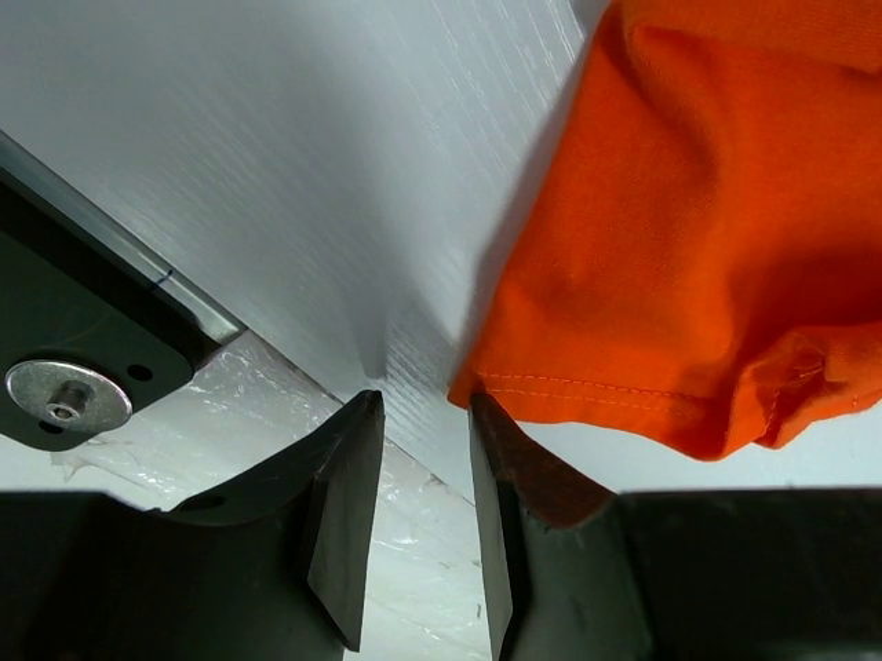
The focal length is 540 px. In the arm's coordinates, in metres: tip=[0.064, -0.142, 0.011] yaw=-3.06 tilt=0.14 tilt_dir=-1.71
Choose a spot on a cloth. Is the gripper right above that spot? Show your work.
Cloth: pixel (686, 302)
Spot straight below the gripper: (423, 385)
Gap right in the picture: about 0.060 m
Gap up in the picture: about 0.038 m
Picture right, in the arm's axes = (cos(yaw), sin(yaw)) = (cos(-3.06), sin(-3.06)) = (-0.997, -0.082)
Picture up, in the arm's axes = (-sin(yaw), cos(yaw)) = (0.082, -0.997)
Move = gap right * picture right + gap up * picture up = 0.060 * (-0.997, -0.082) + 0.038 * (0.082, -0.997) = (-0.057, -0.043) m
Goal = tip + move = (0.064, -0.142) + (-0.057, -0.043) = (0.007, -0.185) m
Distance to move = sqrt((-0.057)^2 + (-0.043)^2) = 0.071 m
Lined up (within 0.02 m)? 0.071 >= 0.02, so no
